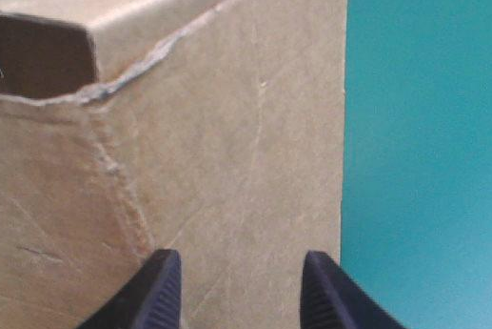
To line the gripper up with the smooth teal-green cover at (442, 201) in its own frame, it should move 11 cm to the right and 4 cm down.
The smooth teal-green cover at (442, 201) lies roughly 18 cm from the fingertips.
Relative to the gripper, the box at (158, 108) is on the left.
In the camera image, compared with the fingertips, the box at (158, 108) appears higher.
